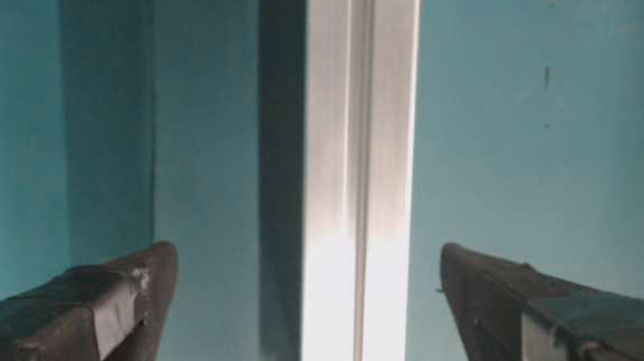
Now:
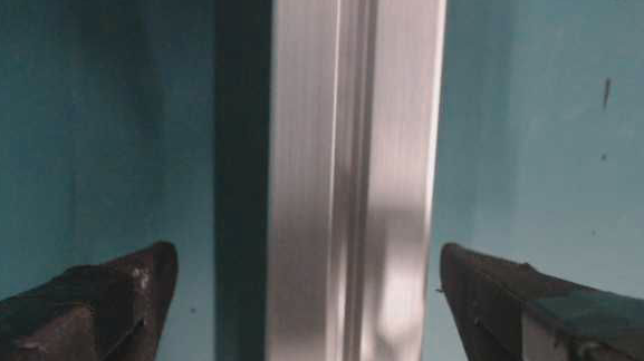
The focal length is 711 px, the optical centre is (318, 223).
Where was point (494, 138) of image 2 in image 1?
[469, 113]
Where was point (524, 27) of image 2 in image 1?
[489, 32]
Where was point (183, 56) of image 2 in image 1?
[245, 55]
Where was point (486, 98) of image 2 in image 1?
[462, 84]
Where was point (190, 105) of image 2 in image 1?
[249, 90]
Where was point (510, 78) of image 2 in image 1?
[480, 69]
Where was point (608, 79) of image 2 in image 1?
[550, 69]
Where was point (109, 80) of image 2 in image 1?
[191, 73]
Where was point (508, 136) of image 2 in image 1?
[479, 111]
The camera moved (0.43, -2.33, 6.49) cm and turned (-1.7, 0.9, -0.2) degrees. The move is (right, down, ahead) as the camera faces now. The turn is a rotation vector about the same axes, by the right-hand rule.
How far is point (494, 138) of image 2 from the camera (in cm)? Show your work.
In image 1: (469, 113)
Lens distortion: small
Without the rotation = (469, 113) rotated by (1.7, -0.9, 0.2) degrees = (459, 92)
Shift in y = 92 − 138 = -46 px
Pixels from centre = 92 − 223 = -131 px
Depth = (focal length × move down − pixels from centre × move ahead) ÷ shift = (711 × (-2.33) − (-131) × 6.49) ÷ (-46) = (-1656.63 − (-850.19)) ÷ (-46) = -806.44 ÷ (-46) = 17.5 cm
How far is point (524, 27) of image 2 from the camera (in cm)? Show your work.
In image 1: (489, 32)
Lens distortion: small
Without the rotation = (489, 32) rotated by (1.7, -0.9, 0.2) degrees = (479, 11)
Shift in x = 479 − 524 = -45 px
Pixels from centre = 479 − 318 = 161 px
Depth = (focal length × move right − pixels from centre × move ahead) ÷ shift = (711 × 0.43 − 161 × 6.49) ÷ (-45) = (305.73 − 1044.89) ÷ (-45) = -739.16 ÷ (-45) = 16.4 cm
